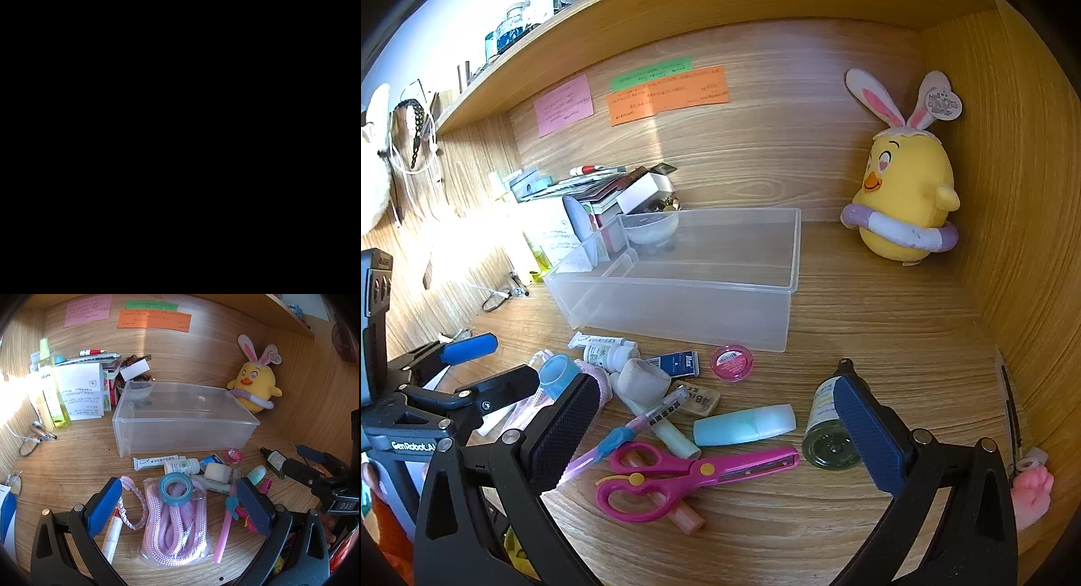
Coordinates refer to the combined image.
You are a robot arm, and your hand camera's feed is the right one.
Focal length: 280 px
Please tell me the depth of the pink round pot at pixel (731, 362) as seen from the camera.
Approx. 22.3 centimeters.
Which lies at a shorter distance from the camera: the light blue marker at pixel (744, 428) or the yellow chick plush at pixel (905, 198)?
The light blue marker.
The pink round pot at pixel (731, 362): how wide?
Approx. 3.5 centimeters.
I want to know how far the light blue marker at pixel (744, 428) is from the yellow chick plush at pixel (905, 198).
Approx. 27.6 centimeters.
